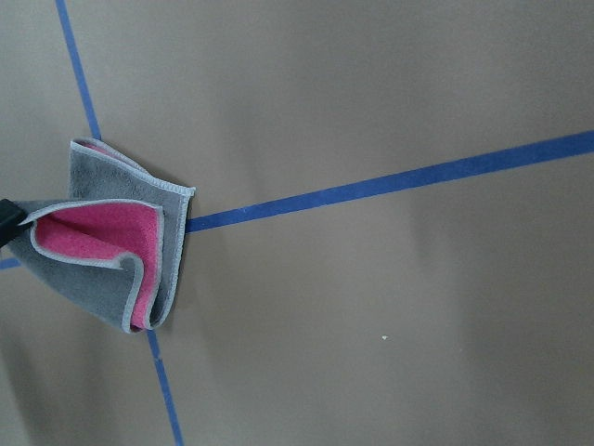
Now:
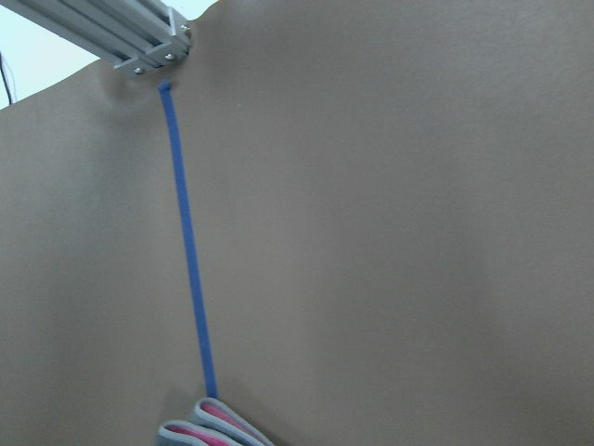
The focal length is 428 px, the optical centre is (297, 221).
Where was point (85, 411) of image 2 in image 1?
[8, 175]
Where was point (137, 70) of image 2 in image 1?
out of view
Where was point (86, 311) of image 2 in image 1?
out of view
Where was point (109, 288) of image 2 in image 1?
[3, 51]
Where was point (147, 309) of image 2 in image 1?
[34, 64]
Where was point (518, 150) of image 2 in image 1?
out of view
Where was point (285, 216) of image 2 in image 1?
out of view
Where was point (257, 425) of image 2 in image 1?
[133, 157]
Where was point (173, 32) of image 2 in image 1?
out of view
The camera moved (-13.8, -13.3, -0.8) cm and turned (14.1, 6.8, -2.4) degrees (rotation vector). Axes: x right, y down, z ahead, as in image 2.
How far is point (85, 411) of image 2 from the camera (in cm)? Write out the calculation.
In image 1: (8, 175)
Lens distortion: small
Without the rotation = (8, 175) rotated by (-14.1, -6.8, 2.4) degrees = (-73, 267)
Shift in x = -73 - 85 = -158 px
Pixels from centre = -73 - 297 = -370 px
Depth = (focal length * move right - pixels from centre * move ahead) / shift = (428 * (-13.8) - (-370) * (-0.8)) / (-158) = (-5906.4 - 296) / (-158) = -6202.4 / (-158) = 39.3 cm
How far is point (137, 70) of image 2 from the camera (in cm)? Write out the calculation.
In image 1: out of view, so can't triangulate
Depth ~ 36.9 cm
